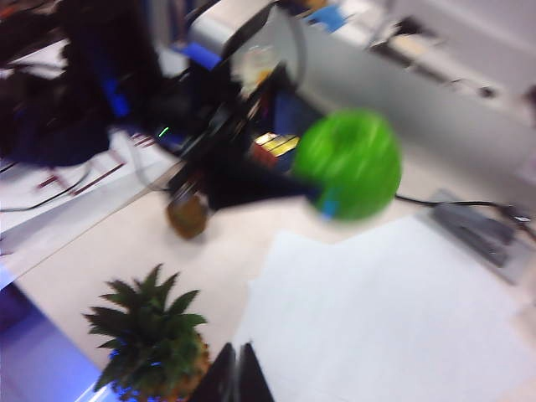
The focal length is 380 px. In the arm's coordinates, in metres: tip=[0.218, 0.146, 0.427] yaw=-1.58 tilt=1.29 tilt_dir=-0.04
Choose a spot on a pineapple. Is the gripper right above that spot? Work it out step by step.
Pineapple: at (159, 363)
Going straight down, the gripper lands: below the picture
Offset right in the picture ≈ -0.068 m
Offset up in the picture ≈ 0.080 m
Picture right, in the arm's axes = (cos(yaw), sin(yaw)) = (cos(-1.58), sin(-1.58)) = (-0.009, -1.000)
Picture up, in the arm's axes = (-sin(yaw), cos(yaw)) = (1.000, -0.009)
Move = offset right * picture right + offset up * picture up = -0.068 * (-0.009, -1.000) + 0.080 * (1.000, -0.009) = (0.081, 0.067) m
Target = tip + move = (0.218, 0.146) + (0.081, 0.067) = (0.299, 0.213) m
Length of the move = sqrt(0.081^2 + 0.067^2) = 0.105 m
Lined up (within 0.02 m)? 0.105 >= 0.02, so no
